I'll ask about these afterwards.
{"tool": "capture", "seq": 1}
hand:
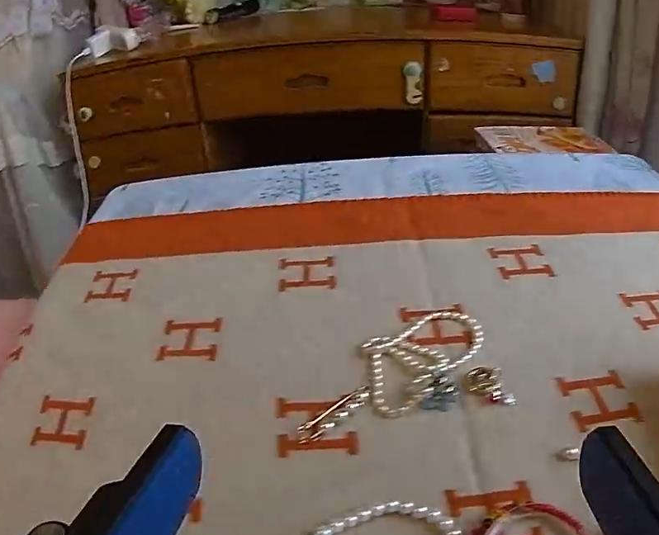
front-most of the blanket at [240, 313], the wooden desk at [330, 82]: the blanket
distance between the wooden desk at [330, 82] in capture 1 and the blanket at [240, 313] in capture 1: 781mm
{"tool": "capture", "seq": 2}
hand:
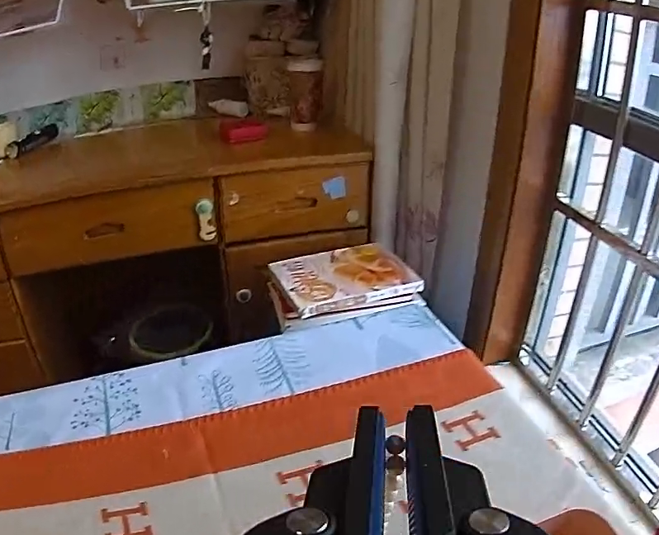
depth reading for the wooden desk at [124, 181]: 968mm
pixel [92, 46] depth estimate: 1258mm
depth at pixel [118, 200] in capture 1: 558mm
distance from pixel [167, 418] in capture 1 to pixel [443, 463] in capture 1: 169mm
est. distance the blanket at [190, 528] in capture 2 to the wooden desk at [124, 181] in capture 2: 761mm
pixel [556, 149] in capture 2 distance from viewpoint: 868mm
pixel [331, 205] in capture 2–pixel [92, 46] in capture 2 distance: 874mm
